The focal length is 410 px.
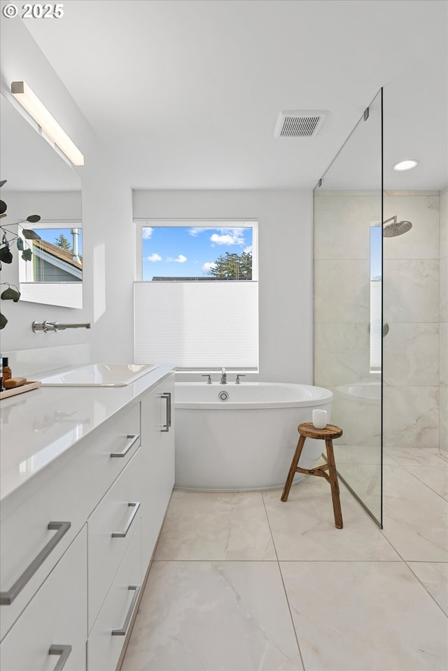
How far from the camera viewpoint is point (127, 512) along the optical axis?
1225mm

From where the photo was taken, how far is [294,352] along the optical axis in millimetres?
3781

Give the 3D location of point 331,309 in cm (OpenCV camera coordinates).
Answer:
(87, -21, 329)

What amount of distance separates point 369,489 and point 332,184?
2.23m

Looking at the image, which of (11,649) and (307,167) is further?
(307,167)

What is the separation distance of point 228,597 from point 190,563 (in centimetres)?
30

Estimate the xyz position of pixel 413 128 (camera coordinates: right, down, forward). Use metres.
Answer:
(1.25, -1.37, 2.69)

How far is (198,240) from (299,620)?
3189 mm

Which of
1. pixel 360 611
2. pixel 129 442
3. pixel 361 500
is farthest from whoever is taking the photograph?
pixel 361 500

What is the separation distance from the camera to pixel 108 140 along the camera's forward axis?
8.98ft

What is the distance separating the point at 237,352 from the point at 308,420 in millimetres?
1249

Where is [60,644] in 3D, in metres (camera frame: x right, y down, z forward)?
(-0.29, 0.54, 0.72)

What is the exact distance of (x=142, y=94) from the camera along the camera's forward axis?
2209mm

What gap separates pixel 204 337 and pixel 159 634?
2.65 metres

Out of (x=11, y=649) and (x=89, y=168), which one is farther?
(x=89, y=168)

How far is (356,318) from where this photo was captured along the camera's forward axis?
2.69 meters

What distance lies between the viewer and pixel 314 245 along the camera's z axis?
12.2ft

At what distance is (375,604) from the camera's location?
62.7 inches

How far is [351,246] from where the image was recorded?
2770 mm

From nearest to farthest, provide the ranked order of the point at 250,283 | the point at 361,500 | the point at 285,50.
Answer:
the point at 285,50 < the point at 361,500 < the point at 250,283

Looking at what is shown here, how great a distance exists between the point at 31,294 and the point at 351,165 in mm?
2157

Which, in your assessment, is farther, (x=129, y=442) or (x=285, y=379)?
(x=285, y=379)

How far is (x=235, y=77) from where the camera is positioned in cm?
208
